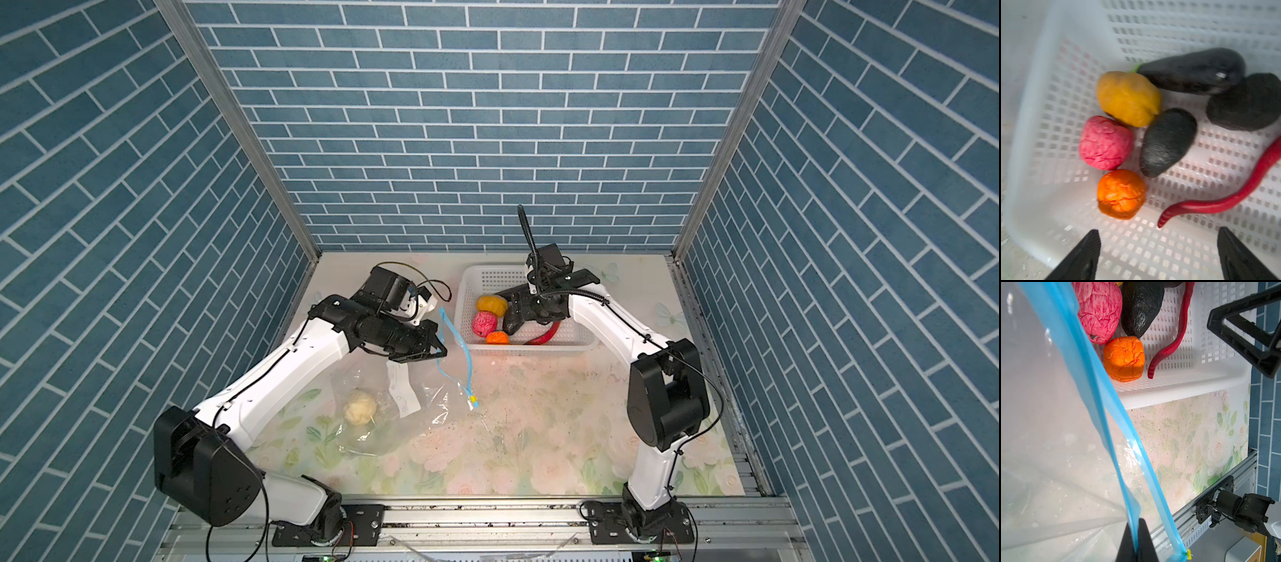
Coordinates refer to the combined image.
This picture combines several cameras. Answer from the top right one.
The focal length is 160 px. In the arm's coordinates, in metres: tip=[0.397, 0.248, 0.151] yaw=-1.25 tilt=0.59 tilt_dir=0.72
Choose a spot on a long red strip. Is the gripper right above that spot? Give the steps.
Long red strip: at (1268, 165)
Going straight down, the gripper lands at: (1178, 190)
Gap right in the image ~ 0.109 m
Gap up in the image ~ 0.034 m
Image right, in the arm's axes = (cos(yaw), sin(yaw)) = (cos(-1.25), sin(-1.25)) = (0.315, -0.949)
Image up, in the arm's axes = (-sin(yaw), cos(yaw)) = (0.949, 0.315)
Move = gap right * image right + gap up * image up = 0.109 * (0.315, -0.949) + 0.034 * (0.949, 0.315) = (0.067, -0.093) m
Goal = tip + move = (0.397, 0.248) + (0.067, -0.093) = (0.464, 0.155) m
Distance to move = sqrt(0.067**2 + (-0.093)**2) = 0.115 m
Lined up (within 0.02 m)? 0.115 >= 0.02, so no
